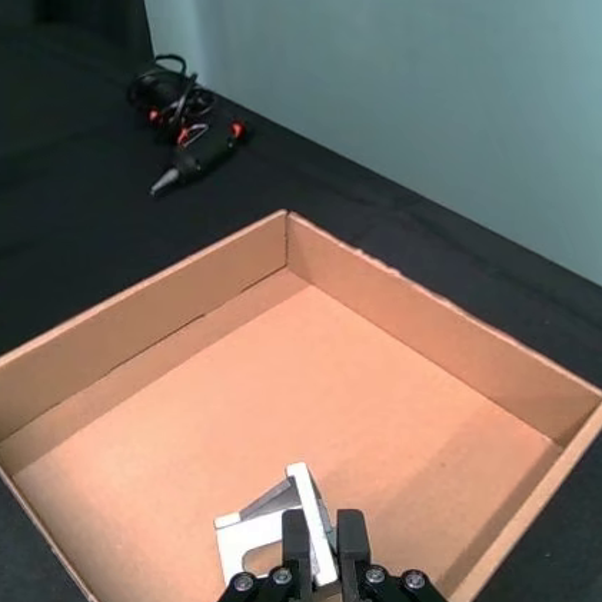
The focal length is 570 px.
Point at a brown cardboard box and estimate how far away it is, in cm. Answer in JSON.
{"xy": [276, 351], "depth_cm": 30.5}
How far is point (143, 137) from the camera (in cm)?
48.2
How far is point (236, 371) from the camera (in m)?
0.29
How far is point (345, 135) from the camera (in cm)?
83.6
